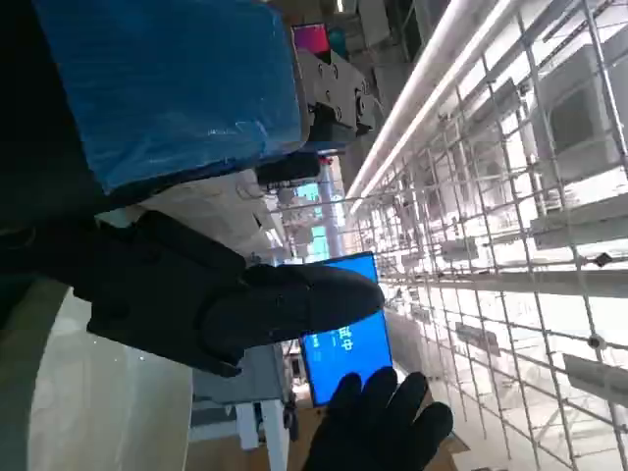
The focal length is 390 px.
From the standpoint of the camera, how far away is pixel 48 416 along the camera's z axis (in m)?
0.267

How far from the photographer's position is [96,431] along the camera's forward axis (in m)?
0.321

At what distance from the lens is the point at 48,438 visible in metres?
0.263

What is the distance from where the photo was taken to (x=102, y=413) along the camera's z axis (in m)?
0.336
